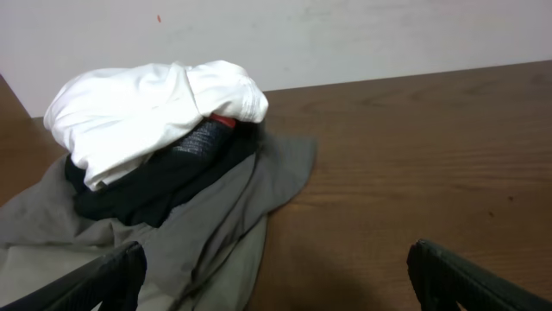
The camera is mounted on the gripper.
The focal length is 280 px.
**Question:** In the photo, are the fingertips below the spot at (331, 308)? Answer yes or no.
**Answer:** no

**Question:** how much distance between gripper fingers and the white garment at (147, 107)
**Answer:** roughly 21.2 cm

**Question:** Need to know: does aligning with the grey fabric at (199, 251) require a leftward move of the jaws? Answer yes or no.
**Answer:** yes

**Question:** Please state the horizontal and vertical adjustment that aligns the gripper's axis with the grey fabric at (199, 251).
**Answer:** left by 5.9 cm / down by 8.7 cm

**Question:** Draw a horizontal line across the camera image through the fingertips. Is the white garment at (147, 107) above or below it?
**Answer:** above

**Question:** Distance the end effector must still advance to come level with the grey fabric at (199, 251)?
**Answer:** roughly 8.9 cm

